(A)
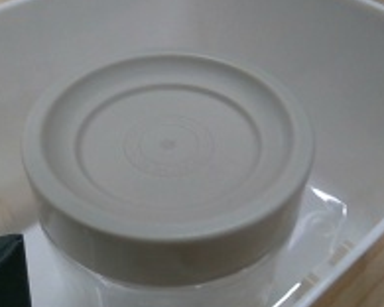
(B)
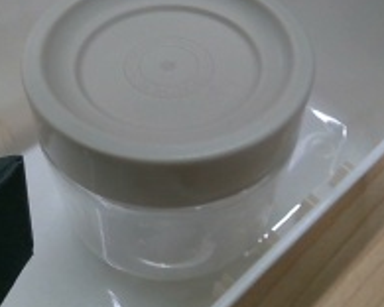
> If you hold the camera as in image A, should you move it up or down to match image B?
down
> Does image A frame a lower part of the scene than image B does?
no
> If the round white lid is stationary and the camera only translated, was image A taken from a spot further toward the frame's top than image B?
yes
